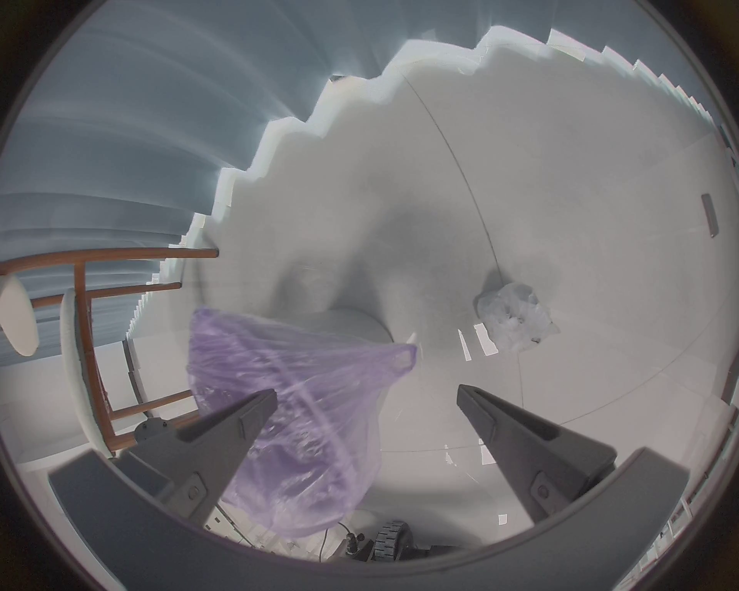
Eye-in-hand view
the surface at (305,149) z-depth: 35.0cm
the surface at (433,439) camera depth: 32.7cm
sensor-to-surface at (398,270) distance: 31.9cm
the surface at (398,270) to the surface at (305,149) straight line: 32.4cm
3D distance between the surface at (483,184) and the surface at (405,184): 12.4cm
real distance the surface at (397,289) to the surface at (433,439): 30.1cm
